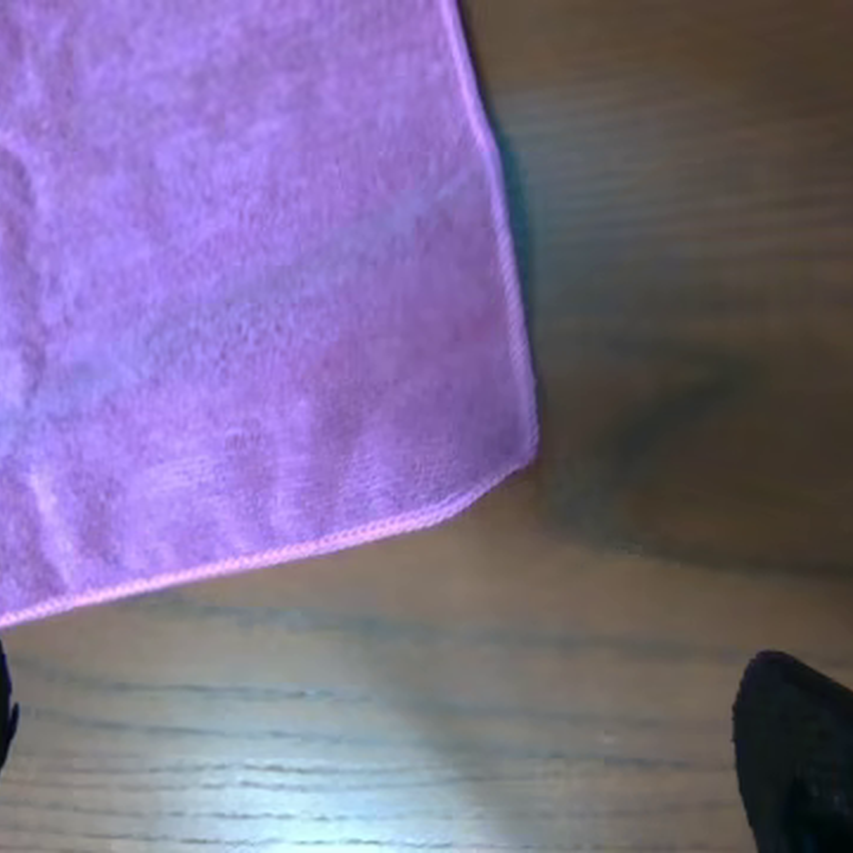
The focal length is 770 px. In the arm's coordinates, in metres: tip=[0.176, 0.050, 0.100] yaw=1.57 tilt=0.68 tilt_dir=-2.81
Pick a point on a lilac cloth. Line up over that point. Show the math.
Lilac cloth: at (117, 358)
Spot straight below the gripper: (480, 640)
Error right in the picture ≈ -0.110 m
Error up in the picture ≈ 0.082 m
Picture right, in the arm's axes = (cos(yaw), sin(yaw)) = (cos(1.57), sin(1.57)) = (0.001, 1.000)
Picture up, in the arm's axes = (-sin(yaw), cos(yaw)) = (-1.000, 0.001)
Move = error right · picture right + error up · picture up = -0.110 · (0.001, 1.000) + 0.082 · (-1.000, 0.001) = (-0.082, -0.110) m
New position = tip + move = (0.176, 0.050) + (-0.082, -0.110) = (0.094, -0.060) m
Distance to move = √((-0.082)² + (-0.110)²) = 0.137 m
Lined up to begin with (within 0.02 m)? 0.137 ≥ 0.02, so no
